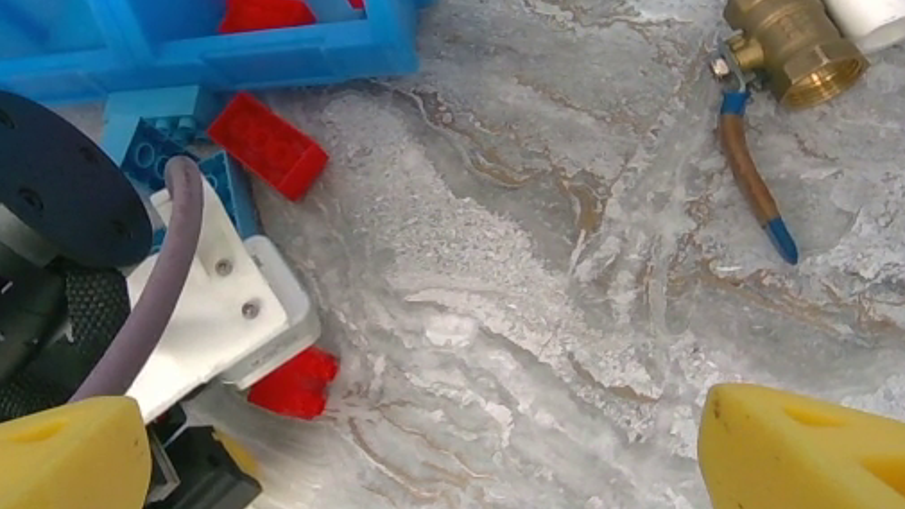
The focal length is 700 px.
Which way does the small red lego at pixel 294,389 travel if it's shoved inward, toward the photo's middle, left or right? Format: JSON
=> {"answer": "right"}
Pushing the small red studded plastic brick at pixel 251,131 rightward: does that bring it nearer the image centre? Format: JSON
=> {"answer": "yes"}
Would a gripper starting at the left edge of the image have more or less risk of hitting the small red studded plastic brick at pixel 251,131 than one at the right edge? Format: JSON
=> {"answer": "more"}
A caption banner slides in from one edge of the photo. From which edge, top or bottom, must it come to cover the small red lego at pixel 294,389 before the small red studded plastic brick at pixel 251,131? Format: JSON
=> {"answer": "bottom"}
